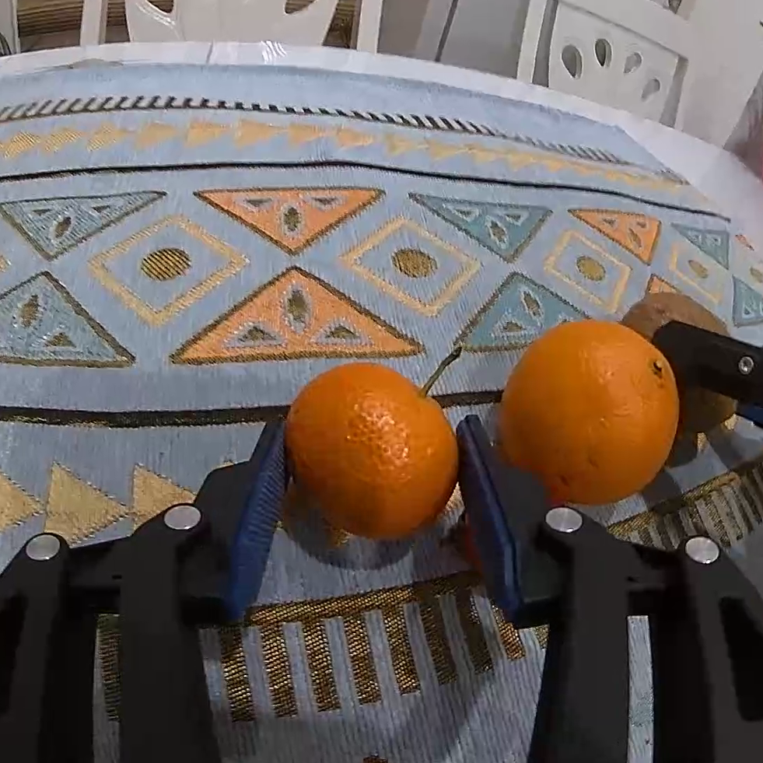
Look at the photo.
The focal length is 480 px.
For the smaller orange near (372,449), the width is 37 millimetres.
Between the patterned cloth and the smaller orange near (372,449), the one that lies farther from the camera is the patterned cloth.
